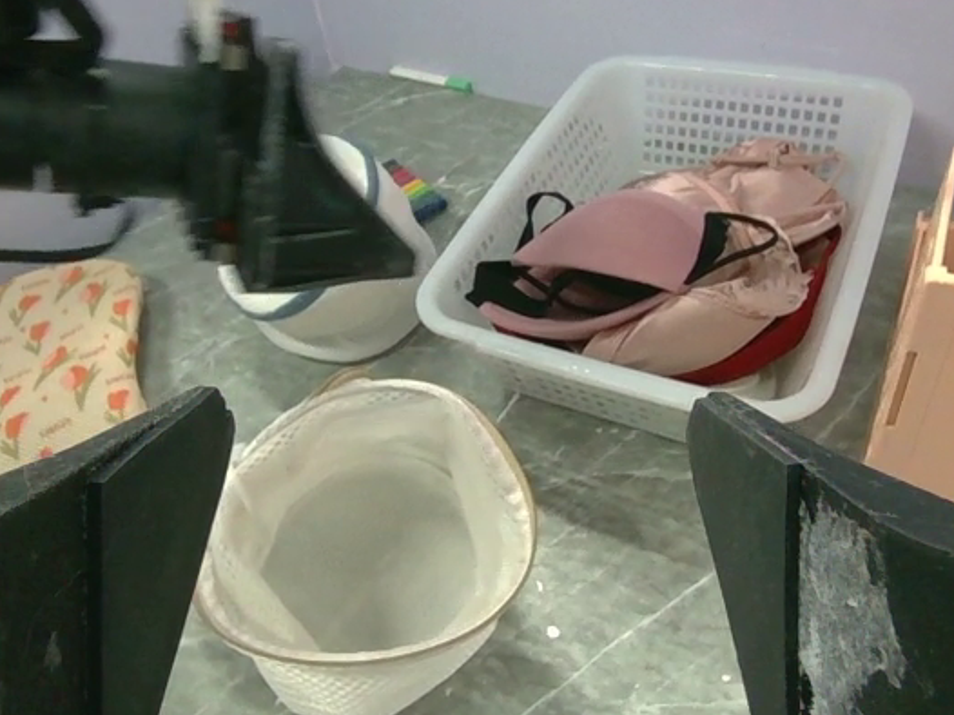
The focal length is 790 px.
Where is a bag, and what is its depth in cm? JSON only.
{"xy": [374, 527], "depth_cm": 49.8}
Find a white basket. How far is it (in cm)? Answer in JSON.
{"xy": [652, 113], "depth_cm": 70.3}
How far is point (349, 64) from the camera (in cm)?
102.0
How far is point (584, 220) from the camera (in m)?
0.538
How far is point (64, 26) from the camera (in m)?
0.294
